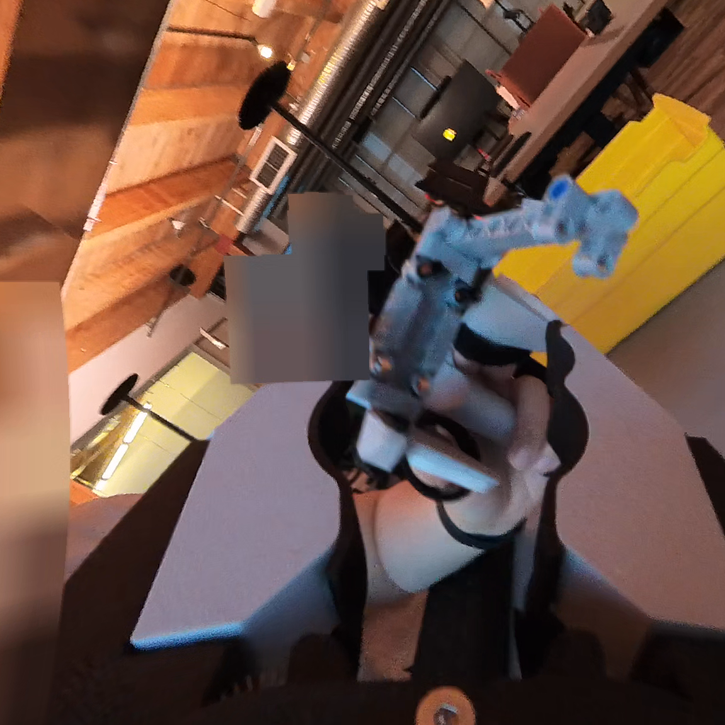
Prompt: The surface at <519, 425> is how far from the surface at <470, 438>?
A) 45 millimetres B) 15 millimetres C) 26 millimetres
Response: C

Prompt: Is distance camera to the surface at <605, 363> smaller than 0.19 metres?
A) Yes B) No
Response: A

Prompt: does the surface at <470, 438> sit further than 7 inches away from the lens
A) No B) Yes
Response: B

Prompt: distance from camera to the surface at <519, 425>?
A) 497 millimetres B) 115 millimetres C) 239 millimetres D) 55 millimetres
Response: C

